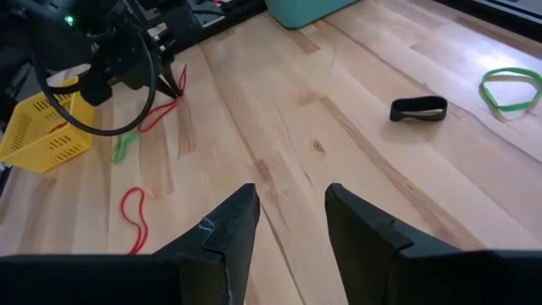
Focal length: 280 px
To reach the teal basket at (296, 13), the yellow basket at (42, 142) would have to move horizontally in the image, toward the right.
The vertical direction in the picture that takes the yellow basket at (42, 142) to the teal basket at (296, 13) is up.
